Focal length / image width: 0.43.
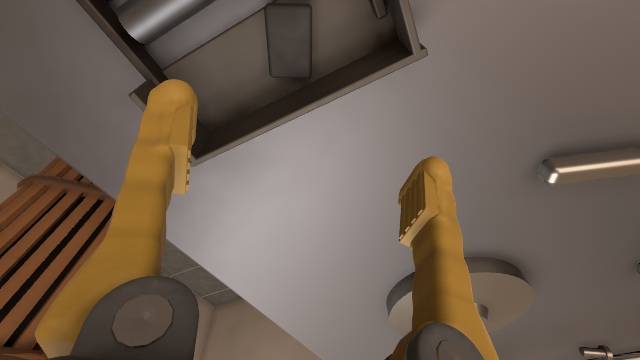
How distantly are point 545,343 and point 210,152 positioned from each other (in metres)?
0.906

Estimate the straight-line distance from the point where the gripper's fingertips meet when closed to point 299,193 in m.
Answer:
0.254

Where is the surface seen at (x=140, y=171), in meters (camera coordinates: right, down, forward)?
(-0.050, -0.002, 0.079)

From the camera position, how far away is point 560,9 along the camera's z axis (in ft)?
0.836

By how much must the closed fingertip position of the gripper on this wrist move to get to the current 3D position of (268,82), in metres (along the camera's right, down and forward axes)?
(-0.047, -0.082, 0.151)

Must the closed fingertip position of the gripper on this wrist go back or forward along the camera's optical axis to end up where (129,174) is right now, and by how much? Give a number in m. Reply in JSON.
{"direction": "back", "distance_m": 0.057}

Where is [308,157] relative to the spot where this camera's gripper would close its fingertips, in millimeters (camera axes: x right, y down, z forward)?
(-10, -12, 215)

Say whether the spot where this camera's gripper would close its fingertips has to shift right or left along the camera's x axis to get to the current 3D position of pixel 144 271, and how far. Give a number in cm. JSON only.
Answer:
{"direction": "left", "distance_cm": 3.2}

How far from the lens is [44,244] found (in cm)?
55.1

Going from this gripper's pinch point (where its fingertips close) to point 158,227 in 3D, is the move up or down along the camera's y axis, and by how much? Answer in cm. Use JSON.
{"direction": "down", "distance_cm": 2.7}

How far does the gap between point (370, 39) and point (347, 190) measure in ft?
0.616

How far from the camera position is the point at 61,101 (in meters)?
0.300

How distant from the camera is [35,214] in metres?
0.590

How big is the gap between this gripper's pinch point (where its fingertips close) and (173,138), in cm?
6.1

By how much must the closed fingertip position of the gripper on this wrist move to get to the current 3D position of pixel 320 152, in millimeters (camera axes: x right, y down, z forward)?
(5, -18, 210)

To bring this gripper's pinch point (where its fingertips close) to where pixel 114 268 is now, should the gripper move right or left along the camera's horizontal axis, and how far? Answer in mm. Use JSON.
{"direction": "left", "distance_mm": 37}

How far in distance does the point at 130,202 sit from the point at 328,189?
0.318m

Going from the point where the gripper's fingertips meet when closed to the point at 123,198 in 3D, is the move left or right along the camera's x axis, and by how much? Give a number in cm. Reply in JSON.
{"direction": "left", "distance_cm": 4.4}

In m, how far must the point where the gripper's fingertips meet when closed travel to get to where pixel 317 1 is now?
0.174

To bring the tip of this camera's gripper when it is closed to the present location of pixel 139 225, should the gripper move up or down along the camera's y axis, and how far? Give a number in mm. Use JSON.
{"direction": "down", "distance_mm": 26}
